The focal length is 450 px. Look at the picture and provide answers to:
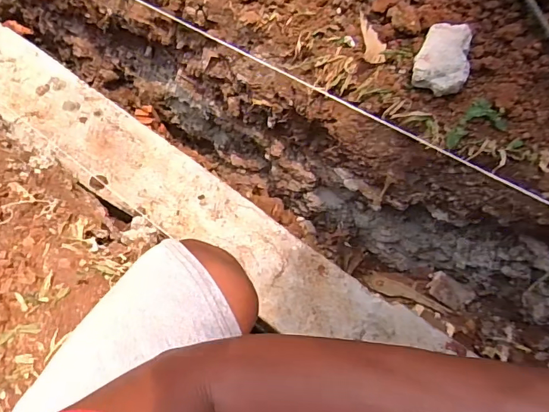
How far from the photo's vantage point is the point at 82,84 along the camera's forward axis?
920mm

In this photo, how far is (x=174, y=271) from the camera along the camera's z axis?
13.53 inches

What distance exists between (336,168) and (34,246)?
1.667ft

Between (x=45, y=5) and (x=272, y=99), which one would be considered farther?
(x=45, y=5)

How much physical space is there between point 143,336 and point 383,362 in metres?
0.178

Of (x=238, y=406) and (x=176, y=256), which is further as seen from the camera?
(x=176, y=256)

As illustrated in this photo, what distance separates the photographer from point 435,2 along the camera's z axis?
27.11 inches

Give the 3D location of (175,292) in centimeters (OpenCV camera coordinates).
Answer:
(-7.4, 6.3, 33.6)

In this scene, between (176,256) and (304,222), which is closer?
(176,256)

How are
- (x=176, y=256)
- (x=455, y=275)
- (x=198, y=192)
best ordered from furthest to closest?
(x=455, y=275) → (x=198, y=192) → (x=176, y=256)

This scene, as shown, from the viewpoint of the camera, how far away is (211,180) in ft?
2.793

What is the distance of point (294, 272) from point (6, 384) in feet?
1.480

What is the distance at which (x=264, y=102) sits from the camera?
0.802m

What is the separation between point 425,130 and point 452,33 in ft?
0.452

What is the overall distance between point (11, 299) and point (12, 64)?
643 millimetres

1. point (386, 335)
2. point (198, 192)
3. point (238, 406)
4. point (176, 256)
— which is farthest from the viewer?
point (198, 192)

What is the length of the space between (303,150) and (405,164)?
20.5cm

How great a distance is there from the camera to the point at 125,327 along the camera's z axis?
33.8cm

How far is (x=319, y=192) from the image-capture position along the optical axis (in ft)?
3.023

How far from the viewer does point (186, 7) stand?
75.8 cm

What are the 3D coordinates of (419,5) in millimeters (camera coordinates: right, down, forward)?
(222, -308, 692)

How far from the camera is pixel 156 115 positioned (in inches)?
40.69

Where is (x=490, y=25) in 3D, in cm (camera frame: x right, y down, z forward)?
(30.6, -25.8, 65.2)
